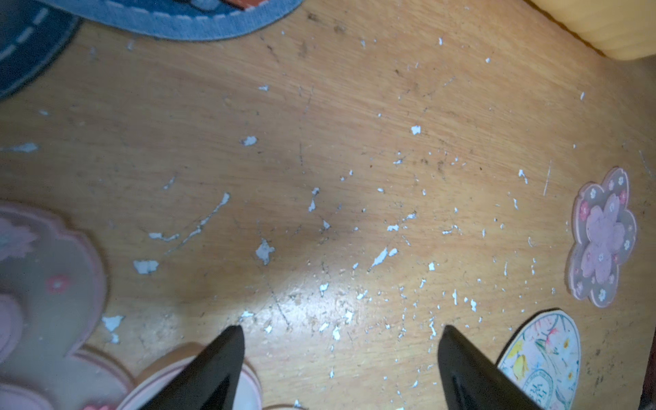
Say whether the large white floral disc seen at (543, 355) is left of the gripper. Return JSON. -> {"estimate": false}
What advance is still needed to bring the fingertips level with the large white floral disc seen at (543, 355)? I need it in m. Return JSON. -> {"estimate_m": 0.084}
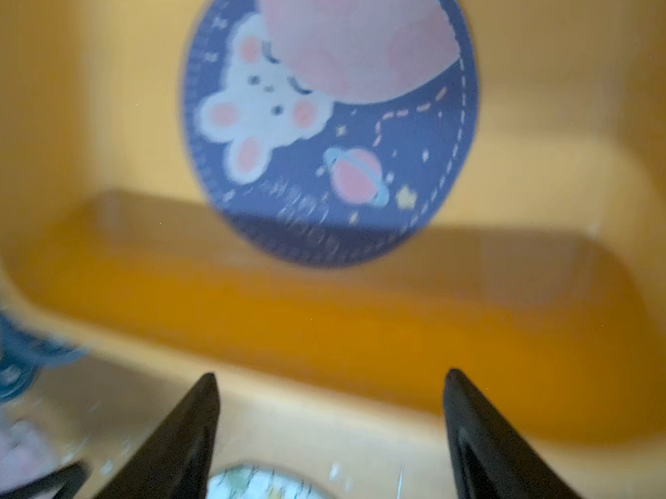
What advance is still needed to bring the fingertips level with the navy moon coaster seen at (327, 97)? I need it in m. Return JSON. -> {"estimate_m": 0.133}
